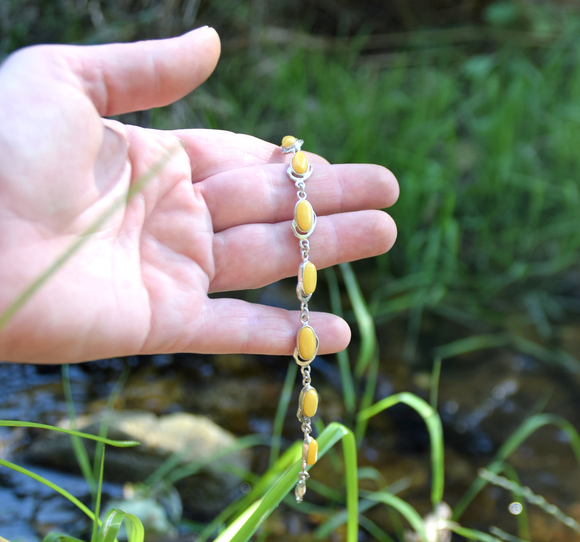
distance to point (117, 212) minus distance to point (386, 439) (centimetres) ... -14.0
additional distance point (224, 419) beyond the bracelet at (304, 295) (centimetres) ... 10.7
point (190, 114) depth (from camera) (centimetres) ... 41.5
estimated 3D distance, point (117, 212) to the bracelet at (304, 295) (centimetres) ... 7.5
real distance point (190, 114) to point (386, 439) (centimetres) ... 21.0
